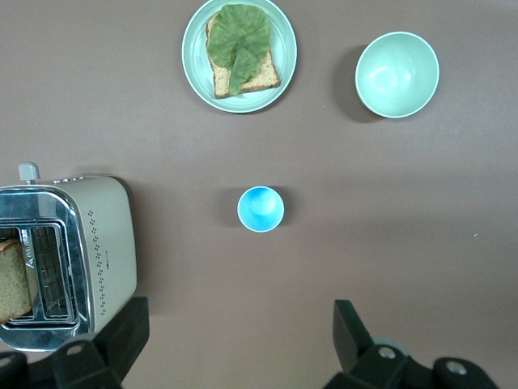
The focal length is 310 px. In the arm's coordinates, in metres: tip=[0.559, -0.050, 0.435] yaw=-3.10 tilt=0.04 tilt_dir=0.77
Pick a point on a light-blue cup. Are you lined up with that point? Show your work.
Light-blue cup: at (260, 206)
Spot straight below the gripper: (263, 204)
Offset right in the image ≈ -0.006 m
Offset up in the image ≈ -0.004 m
Image right, in the arm's axes = (cos(yaw), sin(yaw)) = (cos(-3.10), sin(-3.10)) = (-0.999, -0.042)
Image up, in the arm's axes = (-sin(yaw), cos(yaw)) = (0.042, -0.999)
Move = offset right * image right + offset up * image up = -0.006 * (-0.999, -0.042) + (-0.004) * (0.042, -0.999) = (0.006, 0.004) m
Target = tip + move = (0.559, -0.050) + (0.006, 0.004) = (0.565, -0.046) m
Length of the move = sqrt(0.006^2 + 0.004^2) = 0.007 m
Lined up (within 0.02 m)? 0.007 < 0.02, so yes
